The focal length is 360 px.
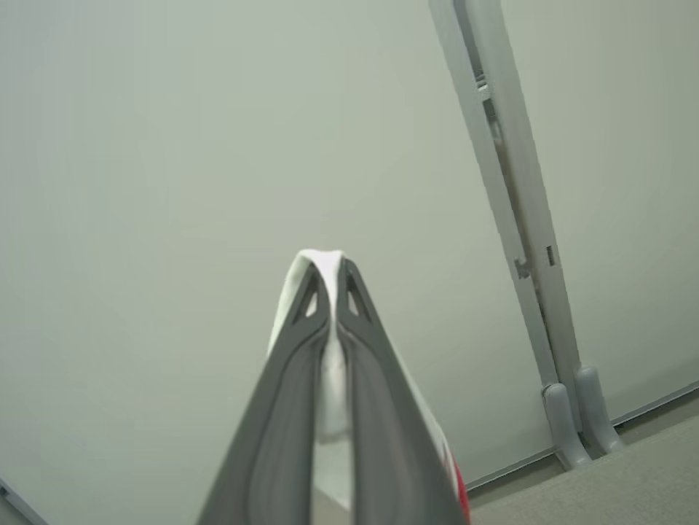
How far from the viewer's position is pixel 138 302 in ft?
1.610

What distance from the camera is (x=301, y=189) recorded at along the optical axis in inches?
18.65

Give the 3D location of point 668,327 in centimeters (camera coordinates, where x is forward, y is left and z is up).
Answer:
(62.9, -54.0, -10.9)

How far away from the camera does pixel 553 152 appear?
510 millimetres

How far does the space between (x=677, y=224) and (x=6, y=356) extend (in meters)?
1.045

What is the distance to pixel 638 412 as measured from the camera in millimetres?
689

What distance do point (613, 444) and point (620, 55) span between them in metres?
0.638

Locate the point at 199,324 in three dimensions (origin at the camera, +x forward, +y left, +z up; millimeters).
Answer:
(522, 227, -94)

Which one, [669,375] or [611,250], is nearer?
[611,250]

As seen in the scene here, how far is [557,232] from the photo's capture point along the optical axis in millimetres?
551

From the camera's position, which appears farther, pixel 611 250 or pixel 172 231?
pixel 611 250

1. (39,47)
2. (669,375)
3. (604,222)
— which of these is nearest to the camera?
(39,47)

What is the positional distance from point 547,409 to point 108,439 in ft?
2.511

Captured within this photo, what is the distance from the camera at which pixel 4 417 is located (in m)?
0.522

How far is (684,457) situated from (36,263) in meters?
0.827

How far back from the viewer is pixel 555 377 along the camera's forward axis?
0.643 m

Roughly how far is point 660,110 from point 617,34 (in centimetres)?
12.6

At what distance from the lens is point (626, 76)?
19.11 inches

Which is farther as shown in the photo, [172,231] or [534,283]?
[534,283]

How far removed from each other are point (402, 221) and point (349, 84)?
194 millimetres

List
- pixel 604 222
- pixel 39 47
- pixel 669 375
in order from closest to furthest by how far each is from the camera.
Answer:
1. pixel 39 47
2. pixel 604 222
3. pixel 669 375

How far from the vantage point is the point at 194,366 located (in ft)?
1.796

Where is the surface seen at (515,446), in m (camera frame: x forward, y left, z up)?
(0.686, -0.307, -0.341)
